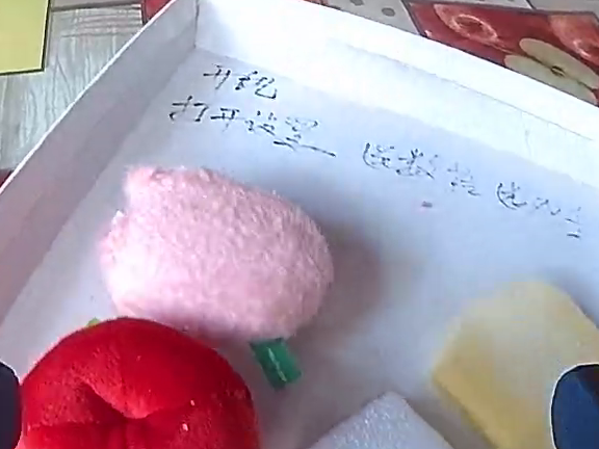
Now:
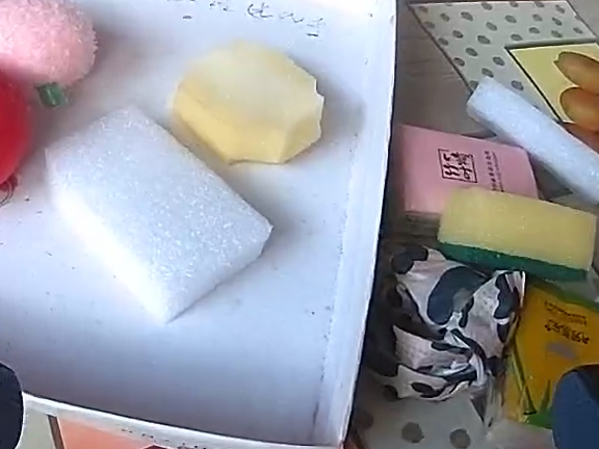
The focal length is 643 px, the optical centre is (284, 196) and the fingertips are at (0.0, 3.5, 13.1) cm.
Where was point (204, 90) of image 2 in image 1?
[477, 361]
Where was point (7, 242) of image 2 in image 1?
out of view
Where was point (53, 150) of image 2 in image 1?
out of view
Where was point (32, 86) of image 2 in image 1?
[250, 349]
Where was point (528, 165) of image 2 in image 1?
out of view
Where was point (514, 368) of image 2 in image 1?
out of view
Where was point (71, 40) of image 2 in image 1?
[305, 280]
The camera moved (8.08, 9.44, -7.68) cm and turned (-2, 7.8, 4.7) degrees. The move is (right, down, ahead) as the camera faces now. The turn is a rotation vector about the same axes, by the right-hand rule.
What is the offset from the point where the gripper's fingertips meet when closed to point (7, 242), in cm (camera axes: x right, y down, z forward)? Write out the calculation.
In image 1: out of view, so can't triangulate
Estimated depth ≈ 24.5 cm
Right of the camera ≈ -11.3 cm
Down from the camera ≈ 1.9 cm
Offset = (right, down, depth) − fingertips = (-11.3, 1.9, 24.5) − (0.0, 3.5, 13.1) = (-11.3, -1.6, 11.4) cm
Between the fingers? no
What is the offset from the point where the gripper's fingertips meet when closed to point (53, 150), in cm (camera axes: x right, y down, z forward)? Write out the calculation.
In image 1: out of view, so can't triangulate
Estimated depth ≈ 25.6 cm
Right of the camera ≈ -9.6 cm
Down from the camera ≈ -1.9 cm
Offset = (right, down, depth) − fingertips = (-9.6, -1.9, 25.6) − (0.0, 3.5, 13.1) = (-9.6, -5.4, 12.5) cm
Between the fingers? no
